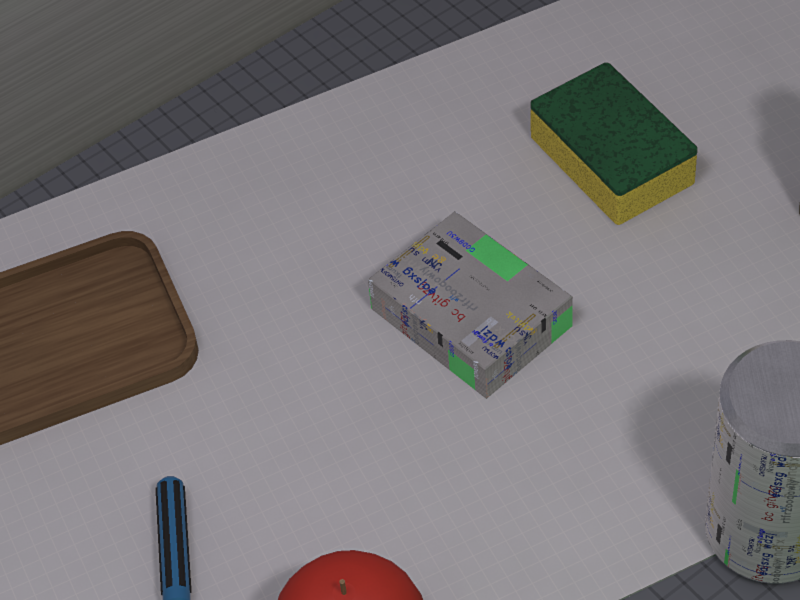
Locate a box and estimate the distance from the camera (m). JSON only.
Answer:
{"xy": [471, 303], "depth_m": 1.058}

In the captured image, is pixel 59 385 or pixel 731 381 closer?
pixel 731 381

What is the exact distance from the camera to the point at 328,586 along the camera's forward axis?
906 mm

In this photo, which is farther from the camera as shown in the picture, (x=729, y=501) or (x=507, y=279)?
(x=507, y=279)

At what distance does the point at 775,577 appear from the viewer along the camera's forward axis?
96.1cm

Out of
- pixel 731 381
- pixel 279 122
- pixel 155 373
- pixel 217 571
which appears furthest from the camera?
pixel 279 122

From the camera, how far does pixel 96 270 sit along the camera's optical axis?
44.20 inches

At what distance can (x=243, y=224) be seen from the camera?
3.745ft

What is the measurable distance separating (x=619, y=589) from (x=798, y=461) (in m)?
0.14

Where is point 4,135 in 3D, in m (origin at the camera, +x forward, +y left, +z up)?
(1.412, 0.288, 0.120)

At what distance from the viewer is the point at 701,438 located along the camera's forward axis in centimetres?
102.7

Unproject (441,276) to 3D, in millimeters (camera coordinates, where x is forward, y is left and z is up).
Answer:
(1071, -23, 13)

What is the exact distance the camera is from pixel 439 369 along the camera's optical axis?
106.7 centimetres

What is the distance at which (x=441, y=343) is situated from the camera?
1052mm

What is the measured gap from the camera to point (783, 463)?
0.88 meters

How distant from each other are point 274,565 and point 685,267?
0.29m

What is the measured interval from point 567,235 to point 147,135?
27.1 cm

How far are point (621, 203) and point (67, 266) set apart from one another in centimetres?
32.2
